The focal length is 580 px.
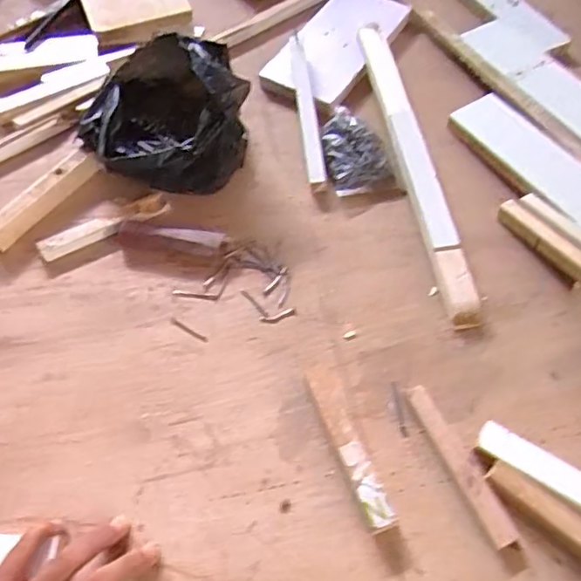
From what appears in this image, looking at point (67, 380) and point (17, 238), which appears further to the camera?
point (17, 238)

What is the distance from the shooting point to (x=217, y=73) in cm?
56.1

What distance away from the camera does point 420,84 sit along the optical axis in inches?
26.68

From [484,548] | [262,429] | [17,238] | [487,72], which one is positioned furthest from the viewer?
[487,72]

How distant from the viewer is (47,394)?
50.5cm

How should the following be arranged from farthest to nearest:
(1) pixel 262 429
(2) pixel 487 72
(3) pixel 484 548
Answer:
1. (2) pixel 487 72
2. (1) pixel 262 429
3. (3) pixel 484 548

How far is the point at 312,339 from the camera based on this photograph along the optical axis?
53.5cm

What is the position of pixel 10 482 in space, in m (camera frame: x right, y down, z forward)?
(-0.225, 0.155, 0.471)

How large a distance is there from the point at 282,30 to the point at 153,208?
1.010ft

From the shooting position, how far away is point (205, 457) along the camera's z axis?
484 millimetres

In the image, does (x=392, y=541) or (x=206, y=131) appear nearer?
(x=392, y=541)

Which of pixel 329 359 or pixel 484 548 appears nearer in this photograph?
pixel 484 548

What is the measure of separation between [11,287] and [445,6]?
592mm

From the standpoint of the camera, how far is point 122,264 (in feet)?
1.889

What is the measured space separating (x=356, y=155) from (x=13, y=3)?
1.674ft

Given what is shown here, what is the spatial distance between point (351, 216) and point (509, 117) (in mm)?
194

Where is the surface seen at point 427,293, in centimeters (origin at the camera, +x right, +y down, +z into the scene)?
(13.0, 0.3, 55.2)

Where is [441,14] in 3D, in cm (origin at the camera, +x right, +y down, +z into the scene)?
(18.3, -33.5, 70.9)

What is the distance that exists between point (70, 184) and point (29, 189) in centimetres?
3.9

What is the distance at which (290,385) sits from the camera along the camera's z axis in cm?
51.1

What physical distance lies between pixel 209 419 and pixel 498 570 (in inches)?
9.94

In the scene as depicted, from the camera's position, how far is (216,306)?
552 mm

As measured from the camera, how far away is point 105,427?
0.494 m
